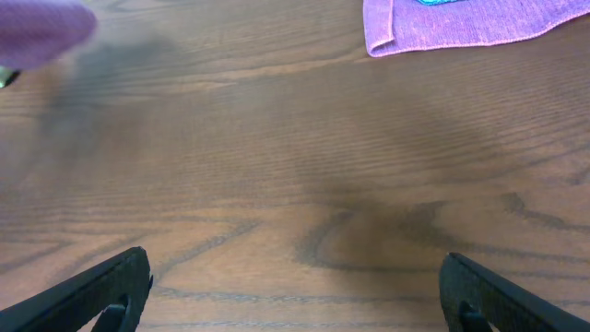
| the purple cloth @ <408, 26> lateral side vs the fingertips | right |
| Wrist image vertical direction from the tool axis for the purple cloth @ <408, 26> | up |
| the purple cloth @ <408, 26> distance along gripper axis (millimetres) | 314 |
